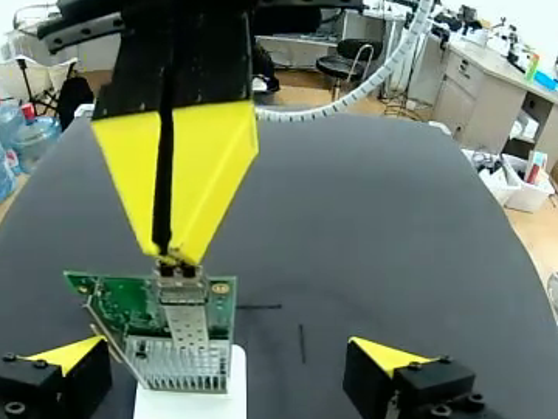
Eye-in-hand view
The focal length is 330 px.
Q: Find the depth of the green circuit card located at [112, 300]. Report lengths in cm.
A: 11.2
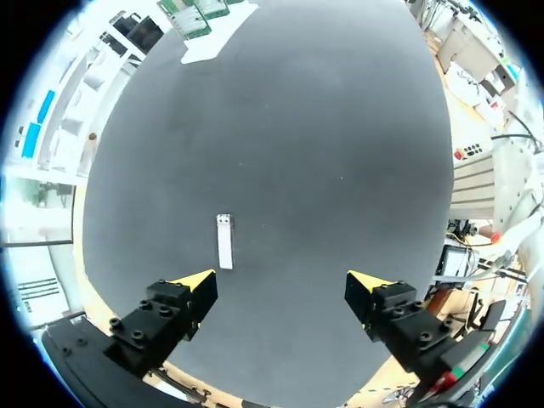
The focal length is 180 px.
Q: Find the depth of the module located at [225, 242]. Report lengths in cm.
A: 17.2
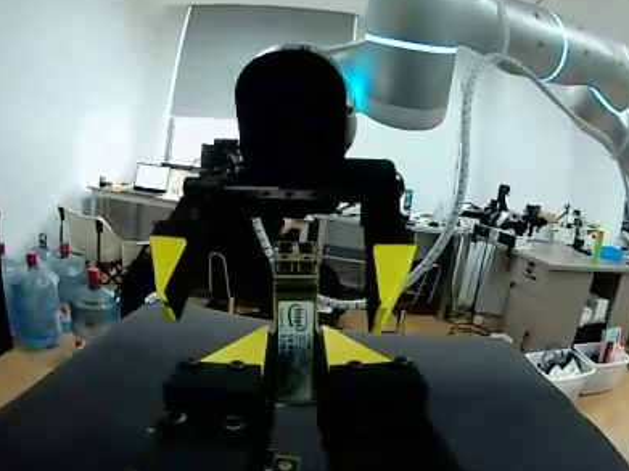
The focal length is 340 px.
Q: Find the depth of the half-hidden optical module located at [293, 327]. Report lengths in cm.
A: 10.9
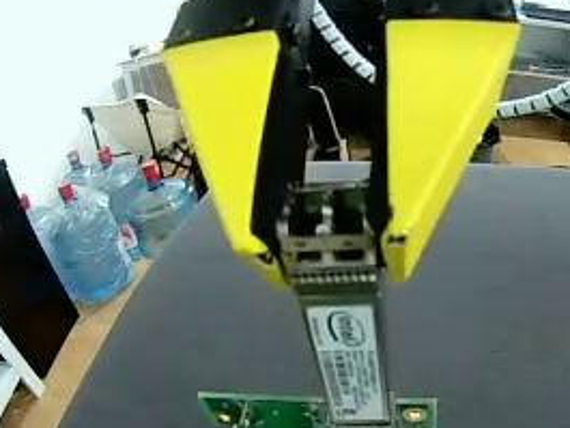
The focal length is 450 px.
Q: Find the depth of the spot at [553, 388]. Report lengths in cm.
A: 23.9
